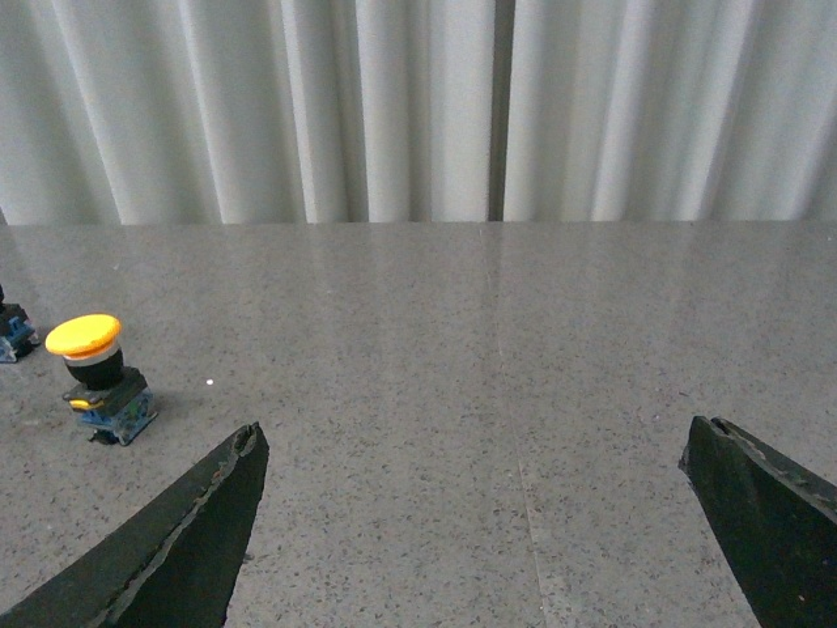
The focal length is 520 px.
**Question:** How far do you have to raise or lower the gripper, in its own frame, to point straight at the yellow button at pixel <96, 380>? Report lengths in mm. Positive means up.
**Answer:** -115

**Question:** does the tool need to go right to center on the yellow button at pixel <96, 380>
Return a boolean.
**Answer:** False

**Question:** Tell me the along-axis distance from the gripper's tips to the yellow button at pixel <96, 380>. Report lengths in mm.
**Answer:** 171

